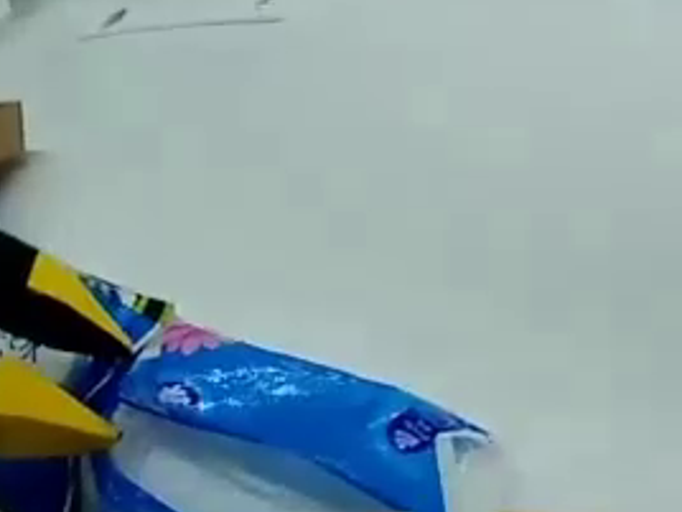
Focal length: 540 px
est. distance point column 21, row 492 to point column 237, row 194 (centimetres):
18.6
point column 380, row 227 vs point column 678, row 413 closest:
point column 678, row 413
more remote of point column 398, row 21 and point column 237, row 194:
point column 398, row 21
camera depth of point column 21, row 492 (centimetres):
17.3
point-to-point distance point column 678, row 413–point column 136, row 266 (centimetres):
26.5
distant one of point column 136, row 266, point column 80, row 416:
point column 136, row 266
